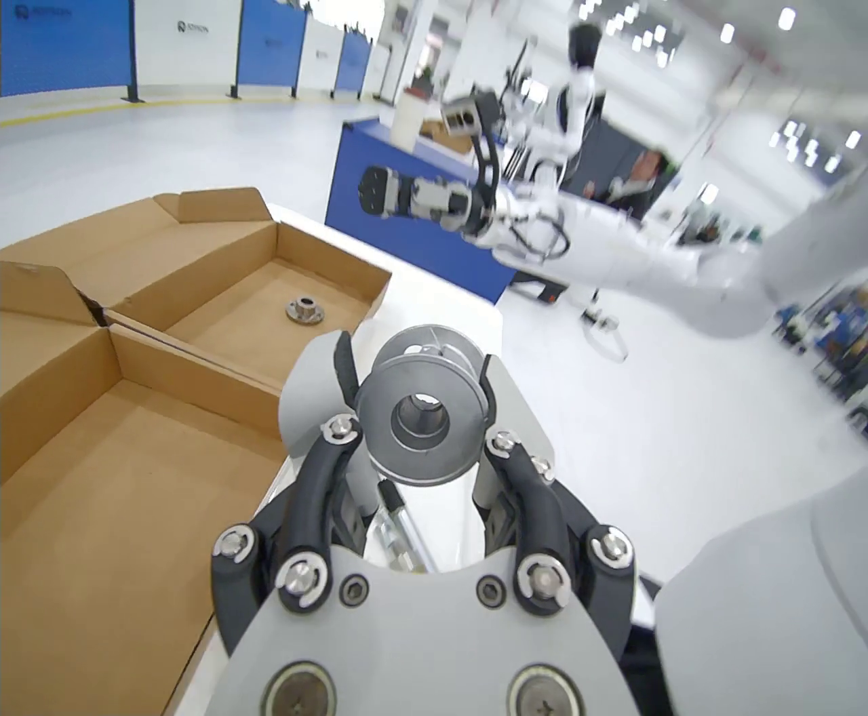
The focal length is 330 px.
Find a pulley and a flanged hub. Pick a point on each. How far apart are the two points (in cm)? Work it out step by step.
Pulley: pixel (421, 420), depth ≈ 11.8 cm
Flanged hub: pixel (302, 313), depth ≈ 47.5 cm
Offset across the image ≈ 20.0 cm
Depth offset = 47.5 - 11.8 = 35.7 cm
Total distance = √(offset across the image² + depth offset²) = √(20.0² + 35.7²) = 40.9 cm
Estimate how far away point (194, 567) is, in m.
0.233
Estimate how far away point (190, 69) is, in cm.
269.7
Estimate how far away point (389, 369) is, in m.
0.107
